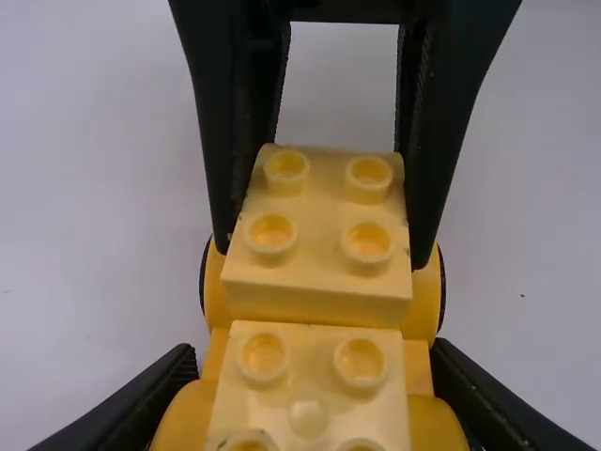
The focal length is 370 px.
Give me the fingertip distance to the pale yellow studded brick near <305, 385>. [inches]
1.3 in.
